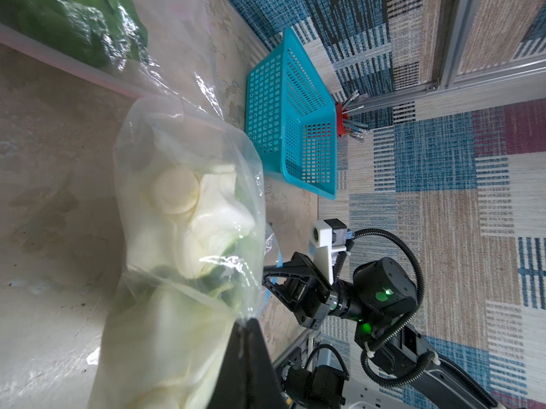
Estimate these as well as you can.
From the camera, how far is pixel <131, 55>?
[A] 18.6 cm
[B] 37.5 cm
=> A
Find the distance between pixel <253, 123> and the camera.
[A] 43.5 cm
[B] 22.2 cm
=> A
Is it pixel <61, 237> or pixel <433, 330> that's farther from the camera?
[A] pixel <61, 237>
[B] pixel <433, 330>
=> B
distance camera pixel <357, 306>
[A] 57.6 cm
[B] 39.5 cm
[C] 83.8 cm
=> B
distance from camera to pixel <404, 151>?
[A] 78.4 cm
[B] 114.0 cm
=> A
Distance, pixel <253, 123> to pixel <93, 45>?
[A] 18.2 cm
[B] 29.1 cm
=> B
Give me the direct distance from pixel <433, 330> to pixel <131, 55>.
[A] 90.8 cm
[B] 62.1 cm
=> A
